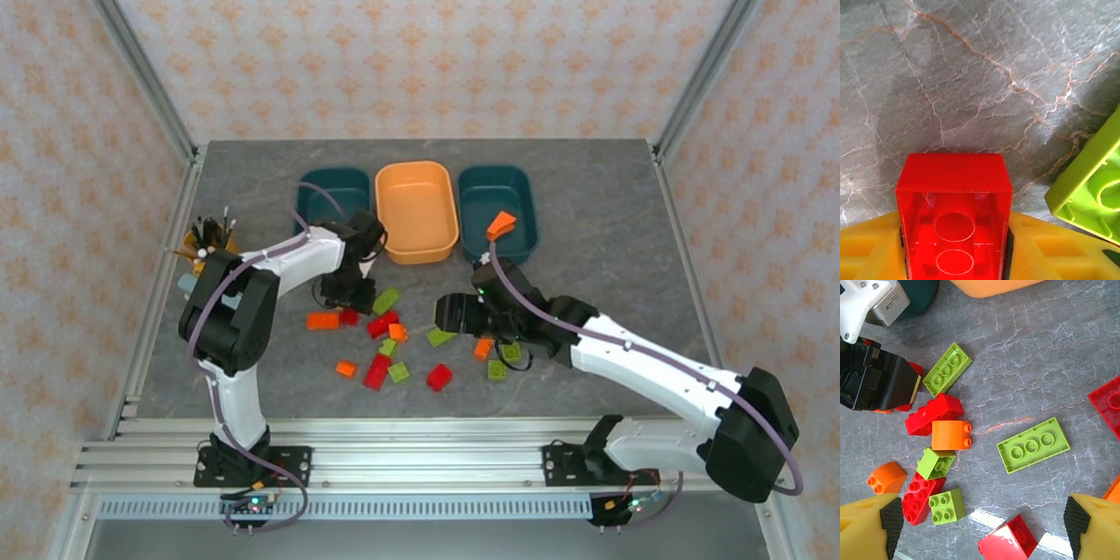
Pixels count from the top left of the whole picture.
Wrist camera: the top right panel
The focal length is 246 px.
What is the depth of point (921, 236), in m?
0.08
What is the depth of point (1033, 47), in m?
0.07
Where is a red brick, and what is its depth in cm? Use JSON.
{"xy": [953, 211], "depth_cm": 7.1}
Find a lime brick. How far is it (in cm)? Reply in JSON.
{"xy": [1113, 180], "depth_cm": 7.6}
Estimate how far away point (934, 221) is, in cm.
7.3
